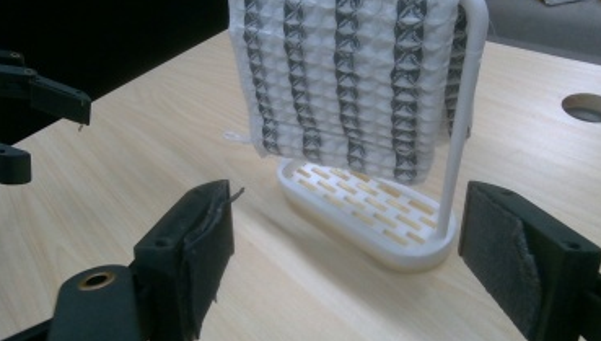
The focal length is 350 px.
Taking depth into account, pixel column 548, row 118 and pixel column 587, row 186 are 9.1 centimeters apart.
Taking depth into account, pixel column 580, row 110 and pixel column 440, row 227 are 25.2 centimeters apart.
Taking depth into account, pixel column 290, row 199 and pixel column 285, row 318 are 10.5 centimeters apart.
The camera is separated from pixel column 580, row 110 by 35.9 centimeters.
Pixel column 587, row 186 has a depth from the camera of 27.9 centimeters.
